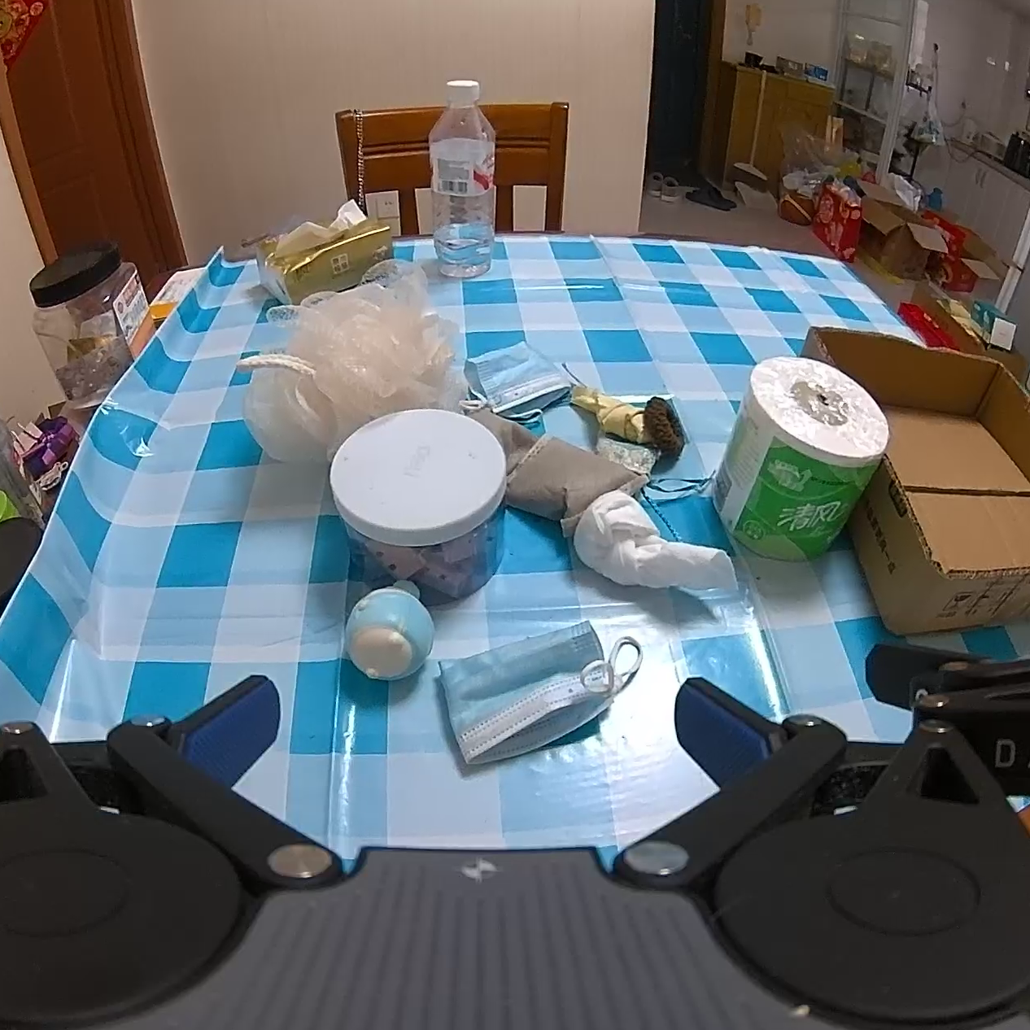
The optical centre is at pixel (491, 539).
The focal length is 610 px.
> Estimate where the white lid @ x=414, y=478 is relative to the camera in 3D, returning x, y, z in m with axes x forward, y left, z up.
(0.330, 0.035, 0.033)
